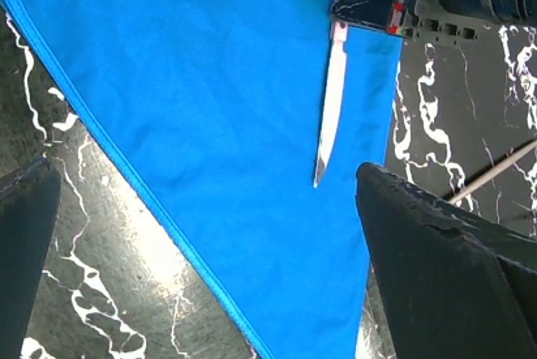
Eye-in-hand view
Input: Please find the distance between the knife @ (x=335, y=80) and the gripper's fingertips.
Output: 292 mm, roughly.
